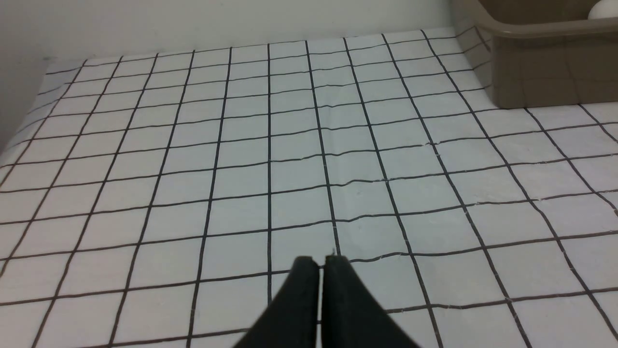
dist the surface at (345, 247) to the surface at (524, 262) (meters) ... 0.113
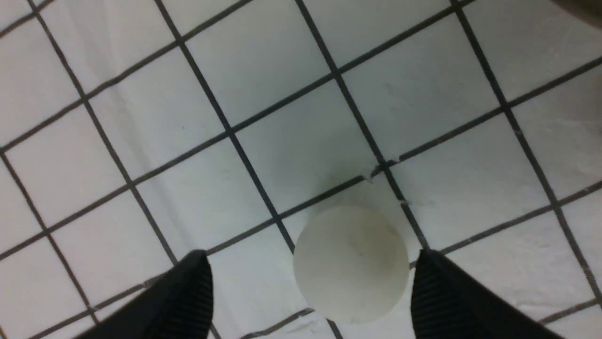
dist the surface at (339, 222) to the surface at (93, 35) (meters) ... 0.124
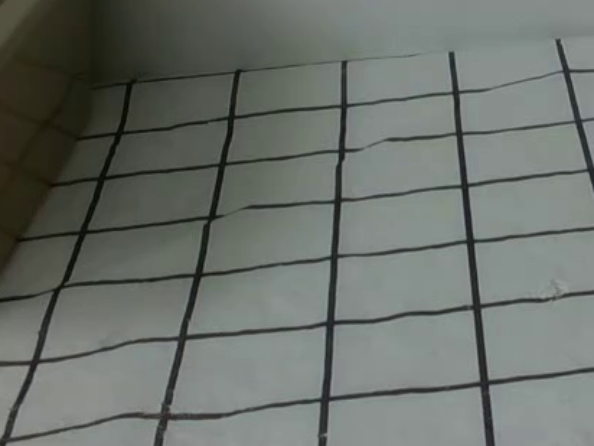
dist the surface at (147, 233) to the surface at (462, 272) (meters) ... 0.132
